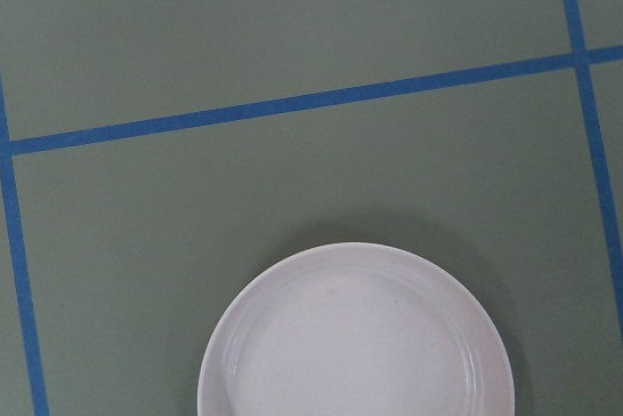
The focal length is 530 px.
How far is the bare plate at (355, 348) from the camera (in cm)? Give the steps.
Actual span ≈ 17.9 cm
Opposite edges: (212, 334), (499, 334)
Apparent span = 499 − 212 = 287 px
Depth = focal length × actual span ÷ apparent span = 530 × 17.9 ÷ 287 = 33.1 cm
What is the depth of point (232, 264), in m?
0.360
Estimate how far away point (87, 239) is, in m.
0.362
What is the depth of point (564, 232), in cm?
35.8
